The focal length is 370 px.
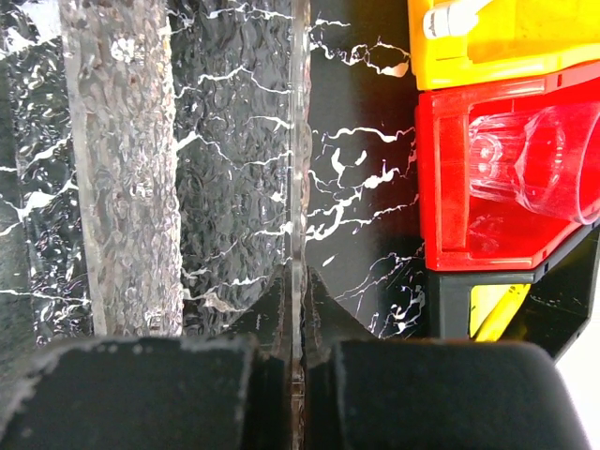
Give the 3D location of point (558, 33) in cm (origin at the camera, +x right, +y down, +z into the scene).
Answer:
(20.5, -15.8, 29.3)

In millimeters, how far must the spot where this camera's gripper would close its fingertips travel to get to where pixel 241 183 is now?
66

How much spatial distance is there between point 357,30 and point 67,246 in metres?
0.19

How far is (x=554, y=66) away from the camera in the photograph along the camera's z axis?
205 mm

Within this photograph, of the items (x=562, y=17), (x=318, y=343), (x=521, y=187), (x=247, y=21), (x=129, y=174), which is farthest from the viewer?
(x=562, y=17)

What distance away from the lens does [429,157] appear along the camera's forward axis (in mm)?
234

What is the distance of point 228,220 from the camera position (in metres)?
0.19

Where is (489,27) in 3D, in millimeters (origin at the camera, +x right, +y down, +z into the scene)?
(150, -163, 293)

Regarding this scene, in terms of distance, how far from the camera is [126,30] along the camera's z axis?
141 mm

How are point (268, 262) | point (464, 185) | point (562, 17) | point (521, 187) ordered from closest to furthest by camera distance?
point (268, 262) → point (464, 185) → point (521, 187) → point (562, 17)

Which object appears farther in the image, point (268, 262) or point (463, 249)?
point (463, 249)

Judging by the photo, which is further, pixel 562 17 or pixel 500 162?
pixel 562 17

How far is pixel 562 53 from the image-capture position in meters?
0.21

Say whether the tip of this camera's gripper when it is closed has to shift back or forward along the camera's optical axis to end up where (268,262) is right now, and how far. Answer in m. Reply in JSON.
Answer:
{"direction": "forward", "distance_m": 0.058}

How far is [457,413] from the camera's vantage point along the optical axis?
30 mm

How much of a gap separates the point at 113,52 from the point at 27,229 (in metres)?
0.07

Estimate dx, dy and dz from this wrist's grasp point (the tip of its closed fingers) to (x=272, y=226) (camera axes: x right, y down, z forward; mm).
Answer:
(-16, -21, 55)

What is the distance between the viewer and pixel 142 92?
14.9cm

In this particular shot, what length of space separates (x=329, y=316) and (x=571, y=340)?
0.35 metres

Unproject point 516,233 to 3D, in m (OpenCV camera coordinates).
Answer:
(0.159, 0.004, 0.272)

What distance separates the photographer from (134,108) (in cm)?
14.7

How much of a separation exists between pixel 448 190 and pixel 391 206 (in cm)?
4.2

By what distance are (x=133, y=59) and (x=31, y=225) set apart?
0.08 metres

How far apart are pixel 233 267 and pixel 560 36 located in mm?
316

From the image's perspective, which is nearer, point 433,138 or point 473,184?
point 433,138

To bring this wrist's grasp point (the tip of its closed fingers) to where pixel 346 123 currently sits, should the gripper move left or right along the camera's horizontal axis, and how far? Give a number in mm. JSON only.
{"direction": "right", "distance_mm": 28}

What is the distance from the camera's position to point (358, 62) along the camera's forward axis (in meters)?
0.22
